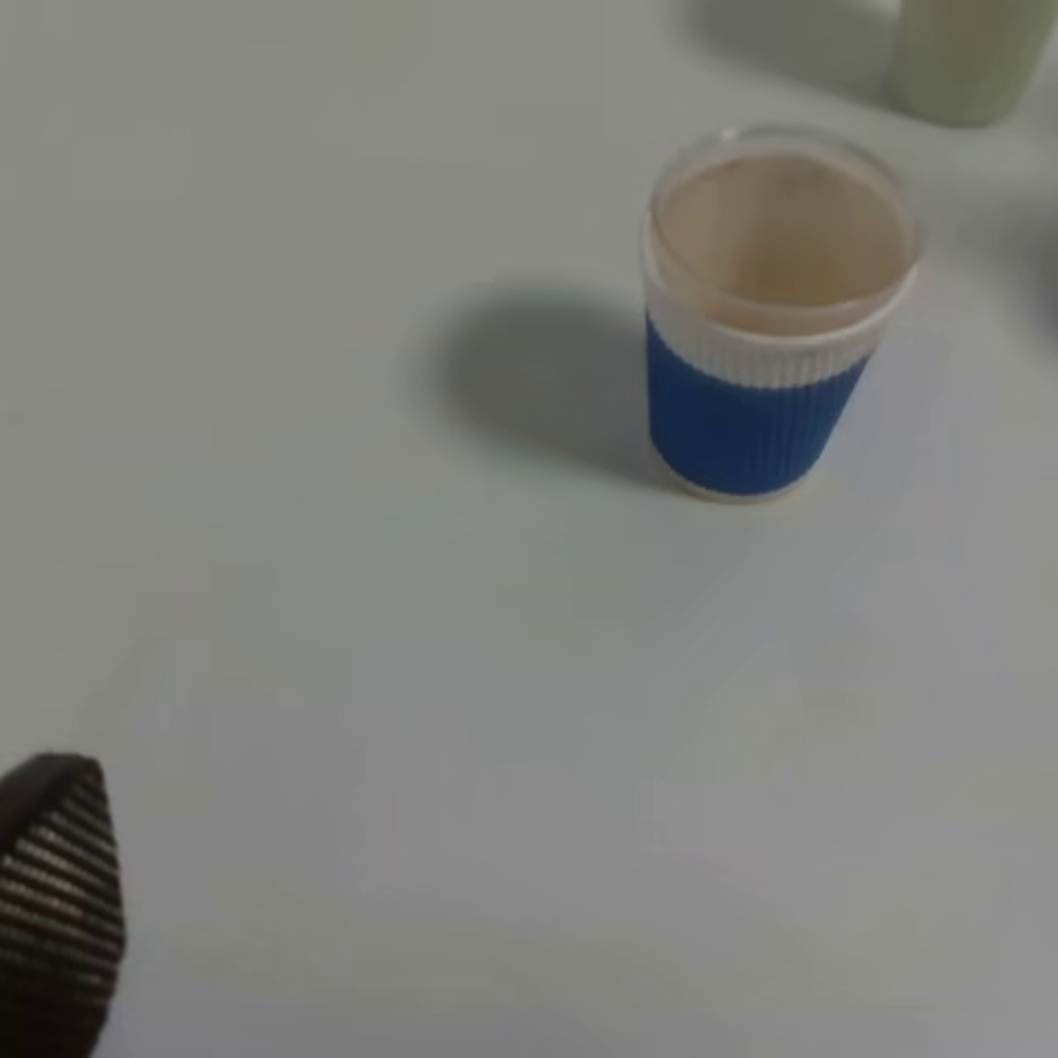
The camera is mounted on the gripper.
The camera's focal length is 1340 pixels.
> What's the actual width across the blue cup @ <759, 331>?
It measures about 1.6 inches.
> I'd like the real length of the blue cup @ <759, 331>, please.
close to 2.8 inches
> Depth estimate for the blue cup @ <759, 331>, please.
It's 8.6 inches away.
